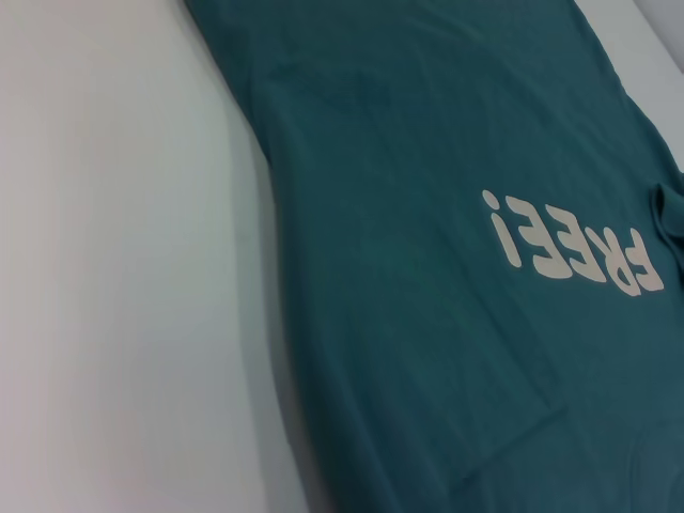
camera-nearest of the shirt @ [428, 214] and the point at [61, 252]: The point at [61, 252]
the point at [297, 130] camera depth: 284 mm
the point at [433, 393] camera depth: 243 mm
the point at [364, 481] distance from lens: 204 mm
